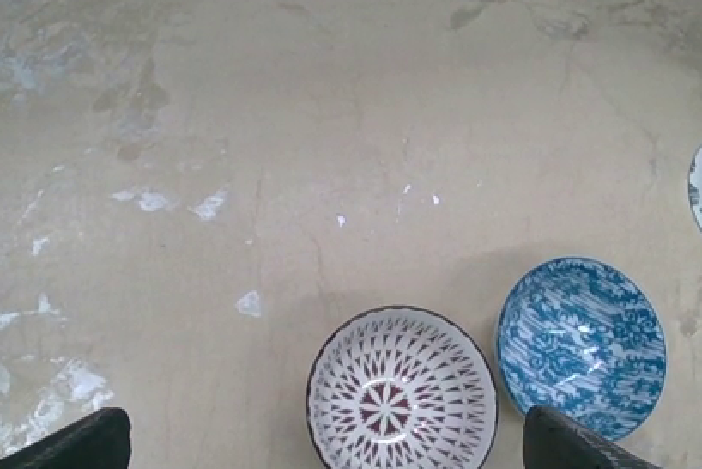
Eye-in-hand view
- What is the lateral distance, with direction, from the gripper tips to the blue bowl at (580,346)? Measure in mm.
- 163 millimeters to the right, roughly.
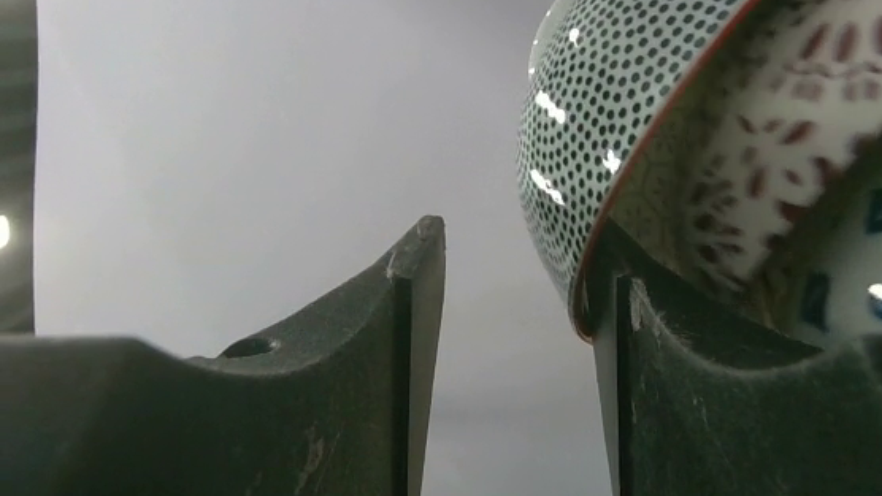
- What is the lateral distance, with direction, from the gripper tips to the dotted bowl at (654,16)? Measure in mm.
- 27 millimeters to the right, roughly.
